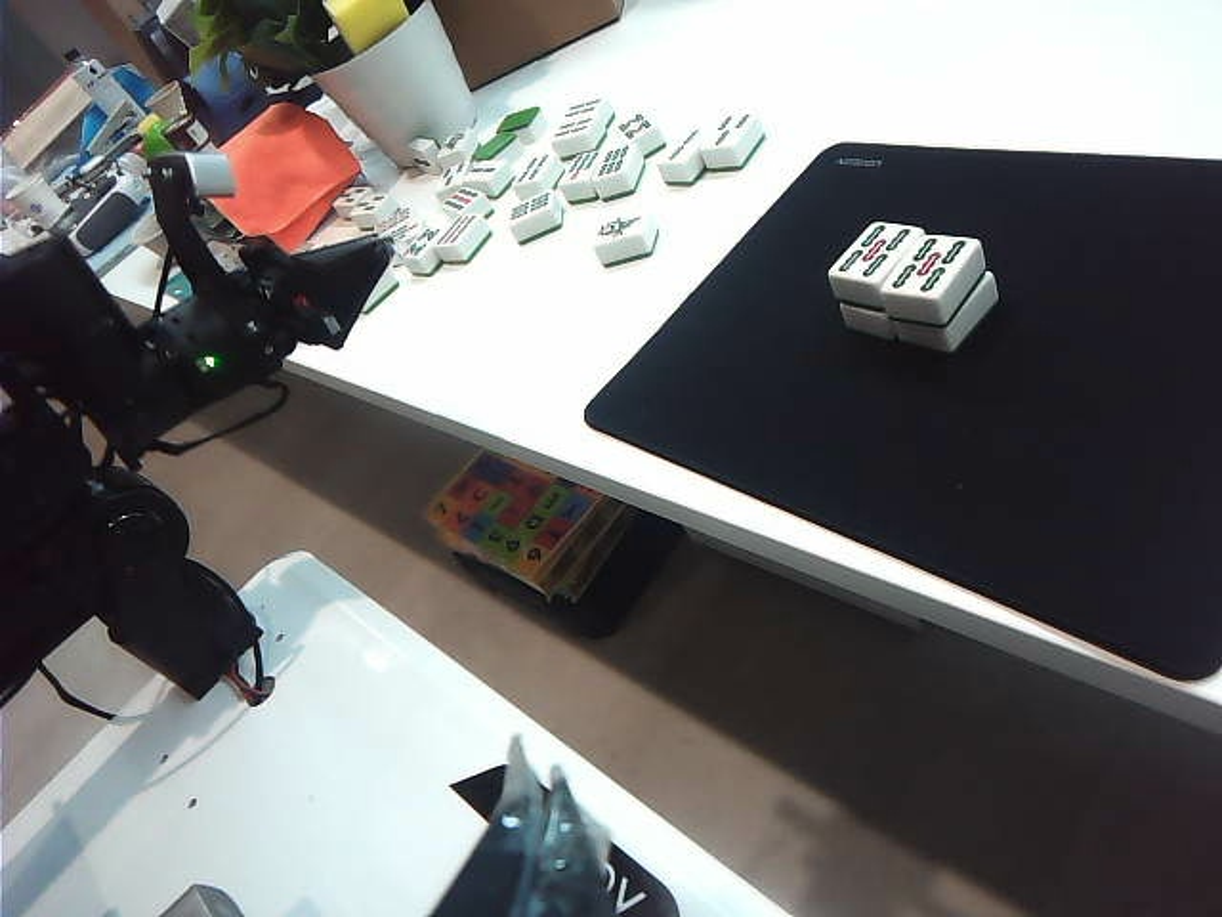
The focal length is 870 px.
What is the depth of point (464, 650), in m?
1.538
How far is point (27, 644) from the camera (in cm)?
46.5
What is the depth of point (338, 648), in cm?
52.5
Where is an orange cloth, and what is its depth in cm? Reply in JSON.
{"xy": [291, 163], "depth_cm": 96.2}
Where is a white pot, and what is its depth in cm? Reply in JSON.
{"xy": [405, 90], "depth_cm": 92.9}
